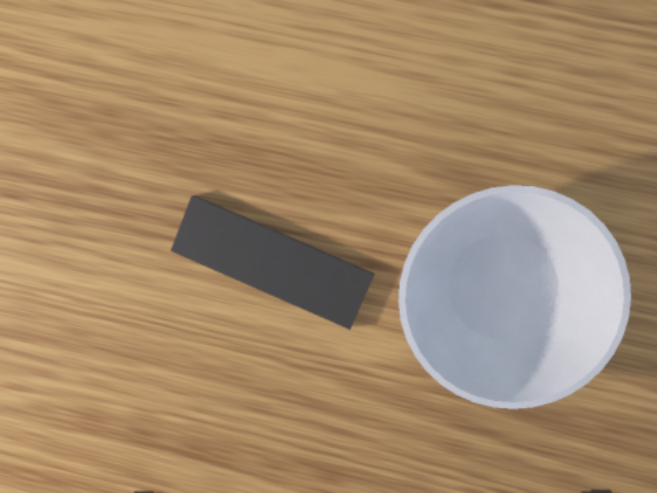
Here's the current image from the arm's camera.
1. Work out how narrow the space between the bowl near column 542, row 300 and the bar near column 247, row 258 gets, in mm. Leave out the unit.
22
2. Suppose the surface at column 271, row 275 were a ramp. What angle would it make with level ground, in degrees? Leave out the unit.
0
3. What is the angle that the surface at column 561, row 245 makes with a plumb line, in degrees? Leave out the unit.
48
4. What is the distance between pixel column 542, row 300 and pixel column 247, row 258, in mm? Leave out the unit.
147
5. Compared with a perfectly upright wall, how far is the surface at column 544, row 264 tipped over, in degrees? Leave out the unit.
89
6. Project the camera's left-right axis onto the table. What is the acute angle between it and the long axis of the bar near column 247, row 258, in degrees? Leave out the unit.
23
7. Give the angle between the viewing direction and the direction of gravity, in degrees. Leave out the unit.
10
